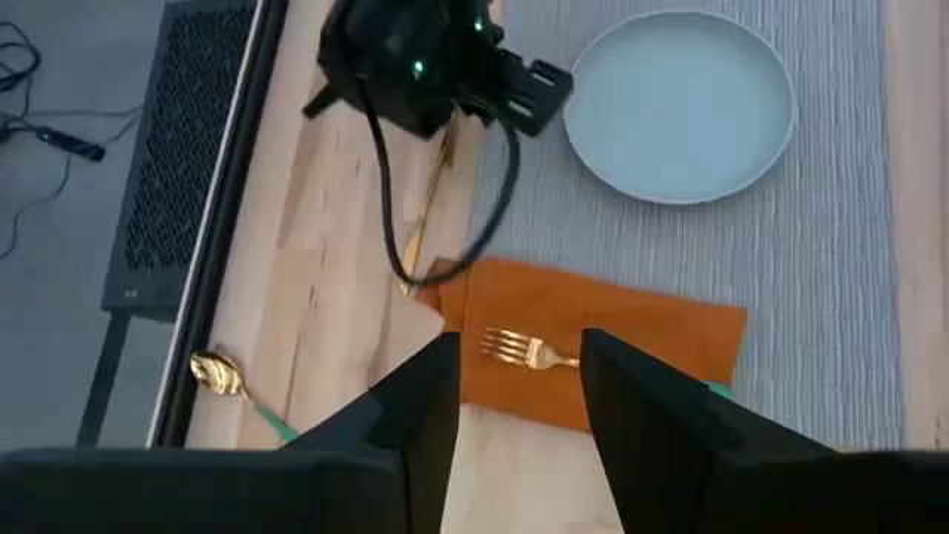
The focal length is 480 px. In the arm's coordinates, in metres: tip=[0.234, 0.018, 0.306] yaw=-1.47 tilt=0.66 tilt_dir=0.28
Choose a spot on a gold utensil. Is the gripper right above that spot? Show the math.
Gold utensil: pixel (427, 200)
Where the gripper would land: (545, 399)
Gap right in the image: about -0.105 m
Gap up in the image: about 0.191 m
Image right, in the arm's axes = (cos(yaw), sin(yaw)) = (cos(-1.47), sin(-1.47)) = (0.101, -0.995)
Image up, in the arm's axes = (-sin(yaw), cos(yaw)) = (0.995, 0.101)
Move = gap right * image right + gap up * image up = -0.105 * (0.101, -0.995) + 0.191 * (0.995, 0.101) = (0.179, 0.124) m
Goal = tip + move = (0.234, 0.018) + (0.179, 0.124) = (0.413, 0.142) m
Length of the move = sqrt(0.179^2 + 0.124^2) = 0.218 m
Lined up (within 0.02 m)? 0.218 >= 0.02, so no
